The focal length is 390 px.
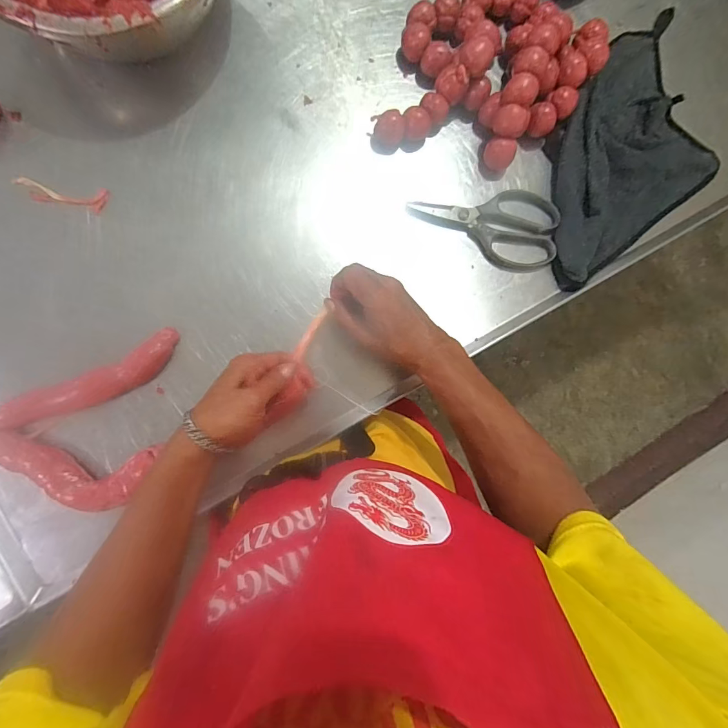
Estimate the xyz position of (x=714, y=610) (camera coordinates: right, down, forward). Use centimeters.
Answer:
(81.6, 57.4, 97.1)

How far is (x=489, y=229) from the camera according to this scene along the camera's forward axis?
0.492 metres

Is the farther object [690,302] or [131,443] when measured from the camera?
[690,302]

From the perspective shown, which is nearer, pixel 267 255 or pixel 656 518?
pixel 267 255

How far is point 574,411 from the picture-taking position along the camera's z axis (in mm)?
1373

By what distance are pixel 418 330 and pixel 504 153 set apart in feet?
0.882

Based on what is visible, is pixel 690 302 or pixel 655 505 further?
pixel 690 302

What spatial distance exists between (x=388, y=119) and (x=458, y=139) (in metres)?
0.096

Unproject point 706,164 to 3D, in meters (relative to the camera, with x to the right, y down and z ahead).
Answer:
(0.436, -0.257, 0.521)

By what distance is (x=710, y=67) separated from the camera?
0.547 m

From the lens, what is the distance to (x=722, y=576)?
3.096 ft

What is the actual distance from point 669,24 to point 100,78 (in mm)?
735

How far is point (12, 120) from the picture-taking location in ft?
1.443

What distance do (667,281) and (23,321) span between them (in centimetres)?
173.6

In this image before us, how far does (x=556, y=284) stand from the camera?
20.13 inches

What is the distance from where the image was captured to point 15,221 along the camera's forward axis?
436mm

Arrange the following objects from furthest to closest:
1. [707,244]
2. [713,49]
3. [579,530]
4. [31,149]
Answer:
[707,244] → [713,49] → [31,149] → [579,530]

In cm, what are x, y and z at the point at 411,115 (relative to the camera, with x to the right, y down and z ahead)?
(5.6, -29.9, 47.1)

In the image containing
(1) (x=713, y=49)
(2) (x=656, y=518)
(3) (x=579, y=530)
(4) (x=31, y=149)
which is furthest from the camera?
(2) (x=656, y=518)

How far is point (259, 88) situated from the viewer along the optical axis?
18.65 inches

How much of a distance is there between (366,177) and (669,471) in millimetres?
1388

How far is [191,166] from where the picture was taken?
1.529ft

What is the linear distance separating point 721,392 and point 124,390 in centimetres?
179.9
